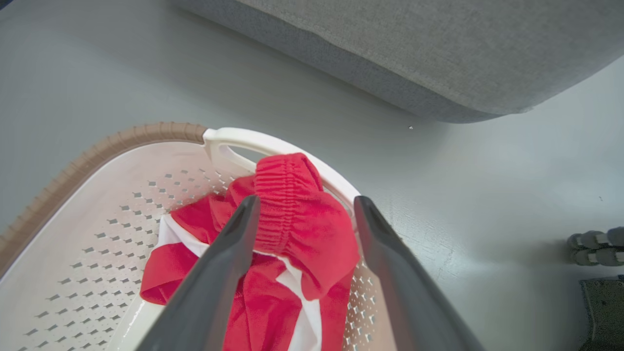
> depth check: the spot at x=115, y=119 vs the basket near x=146, y=132, which is farther
It may not be in the frame, in which case answer "unknown".
the spot at x=115, y=119
> How far is the spot at x=81, y=145 from where the picture was taken?
320mm
> So how far away from us is the spot at x=515, y=287 in this picture?
330mm
> Locate the bunched elastic waistband and estimate the distance from the camera (millimeters). It may not be in the frame, in which case answer "unknown".
x=280, y=190, 126mm
